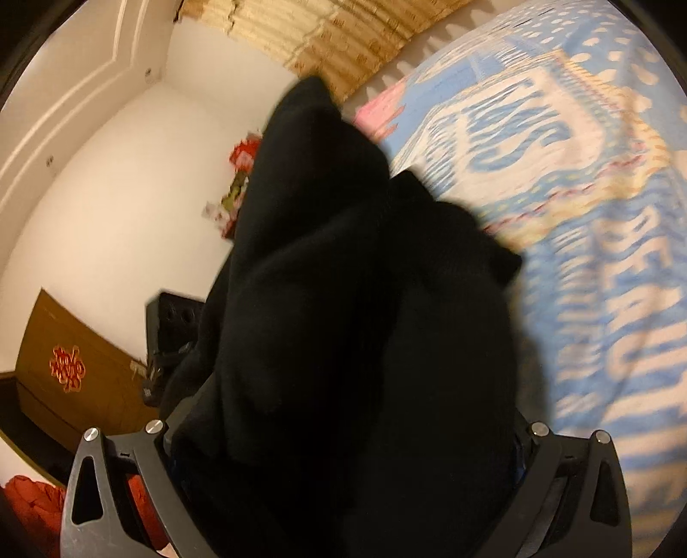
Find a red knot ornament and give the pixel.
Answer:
(66, 367)

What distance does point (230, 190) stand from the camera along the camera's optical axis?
6.041 feet

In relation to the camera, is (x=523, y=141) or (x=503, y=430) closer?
(x=503, y=430)

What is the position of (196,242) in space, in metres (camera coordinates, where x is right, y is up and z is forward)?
(-1.141, 0.410, 1.774)

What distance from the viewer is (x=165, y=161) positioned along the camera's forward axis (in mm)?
1644

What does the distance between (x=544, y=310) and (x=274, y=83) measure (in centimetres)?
244.9

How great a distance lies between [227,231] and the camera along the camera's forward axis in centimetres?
179.6

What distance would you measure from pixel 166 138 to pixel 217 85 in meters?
0.693

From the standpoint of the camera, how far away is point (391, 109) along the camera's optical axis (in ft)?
1.922

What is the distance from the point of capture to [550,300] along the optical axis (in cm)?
9.8

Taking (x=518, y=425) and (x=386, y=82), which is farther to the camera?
(x=386, y=82)

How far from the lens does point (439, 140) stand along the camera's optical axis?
0.273 metres

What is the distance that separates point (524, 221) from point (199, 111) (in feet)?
9.509

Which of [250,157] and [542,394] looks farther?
[250,157]

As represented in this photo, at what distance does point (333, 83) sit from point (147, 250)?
185.9 centimetres

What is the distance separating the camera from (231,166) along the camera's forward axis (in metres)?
2.003

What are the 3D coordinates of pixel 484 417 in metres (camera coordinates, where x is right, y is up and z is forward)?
(0.043, -0.038, 0.068)

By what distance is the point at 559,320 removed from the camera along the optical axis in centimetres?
9.0
